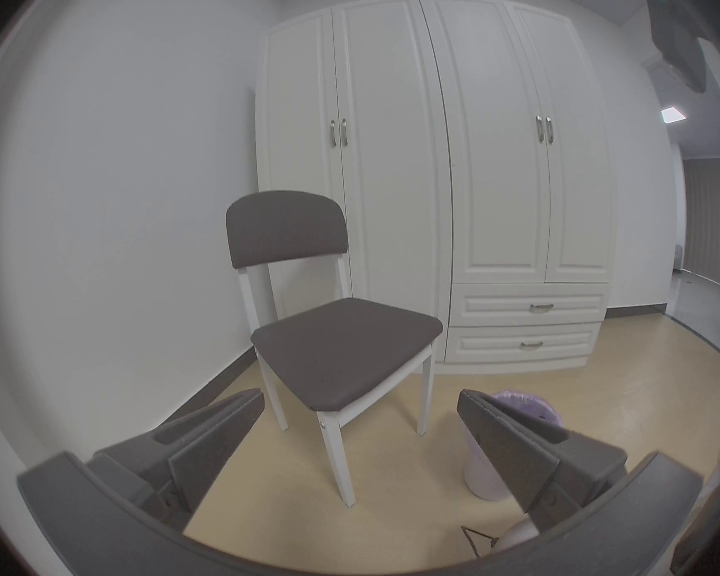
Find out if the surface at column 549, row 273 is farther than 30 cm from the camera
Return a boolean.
true
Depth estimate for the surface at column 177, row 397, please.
62.9 cm
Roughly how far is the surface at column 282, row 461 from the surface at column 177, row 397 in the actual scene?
49.6 cm
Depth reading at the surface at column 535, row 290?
71.5 cm
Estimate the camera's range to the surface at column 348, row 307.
65.6 cm
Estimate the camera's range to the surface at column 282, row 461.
54.6 cm
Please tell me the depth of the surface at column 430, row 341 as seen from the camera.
46.0 cm
